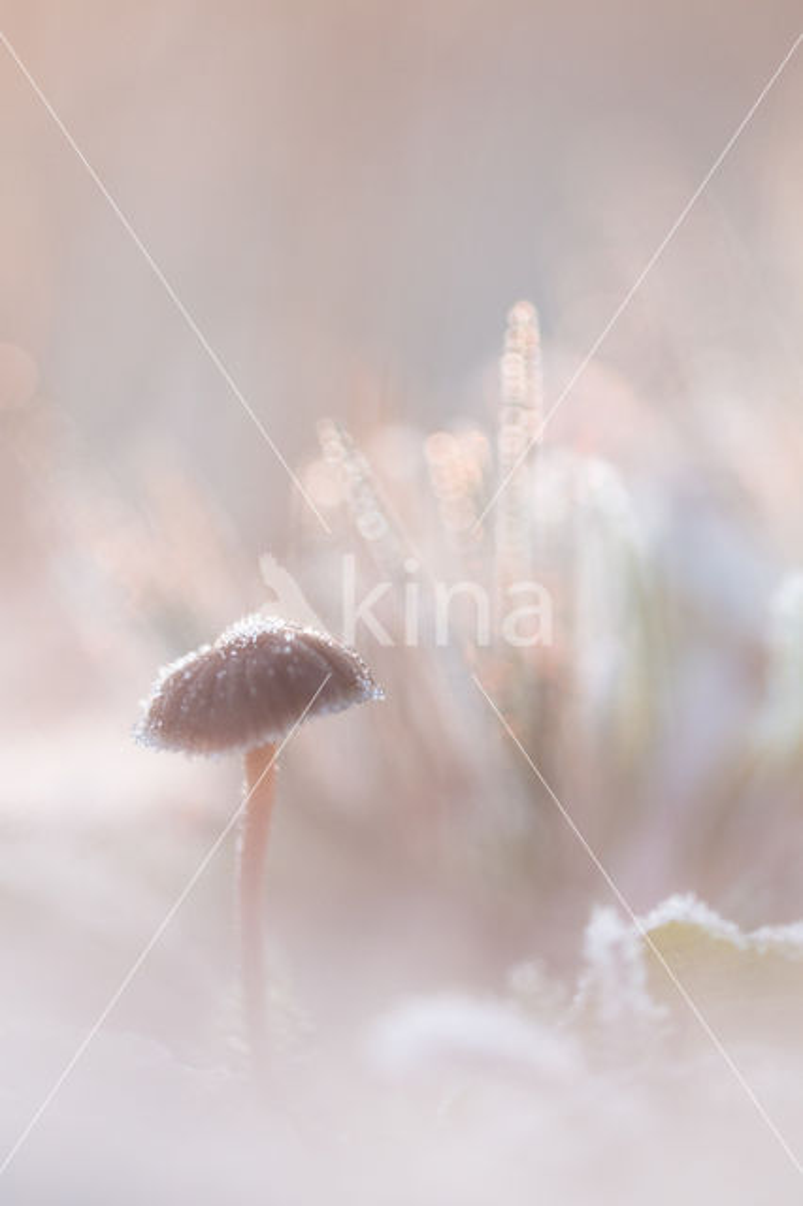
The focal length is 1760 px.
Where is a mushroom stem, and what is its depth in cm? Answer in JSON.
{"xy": [253, 892], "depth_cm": 13.7}
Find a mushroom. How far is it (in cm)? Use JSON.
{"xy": [257, 728], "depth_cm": 13.2}
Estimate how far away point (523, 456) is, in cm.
16.7
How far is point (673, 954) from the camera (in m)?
0.14
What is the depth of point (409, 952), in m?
0.16
